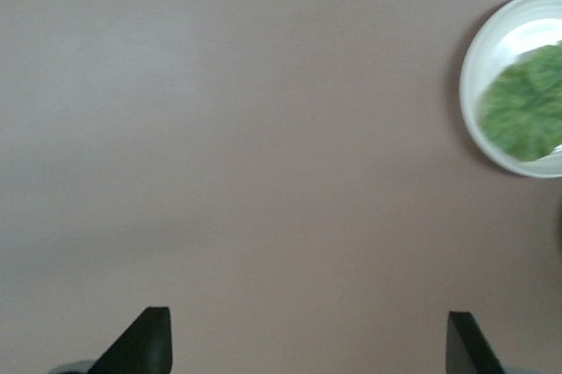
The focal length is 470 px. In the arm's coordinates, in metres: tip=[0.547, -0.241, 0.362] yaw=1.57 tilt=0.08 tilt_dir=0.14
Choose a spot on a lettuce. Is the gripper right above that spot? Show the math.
Lettuce: at (535, 101)
Spot straight below the gripper: (326, 156)
Error right in the image ≈ 0.226 m
Error up in the image ≈ 0.059 m
Image right, in the arm's axes = (cos(yaw), sin(yaw)) = (cos(1.57), sin(1.57)) = (0.001, 1.000)
Image up, in the arm's axes = (-sin(yaw), cos(yaw)) = (-1.000, 0.001)
Move = error right * image right + error up * image up = 0.226 * (0.001, 1.000) + 0.059 * (-1.000, 0.001) = (-0.059, 0.226) m
New position = tip + move = (0.547, -0.241) + (-0.059, 0.226) = (0.488, -0.015) m
Length of the move = sqrt((-0.059)^2 + 0.226^2) = 0.234 m
Lined up (within 0.02 m)? 0.234 >= 0.02, so no
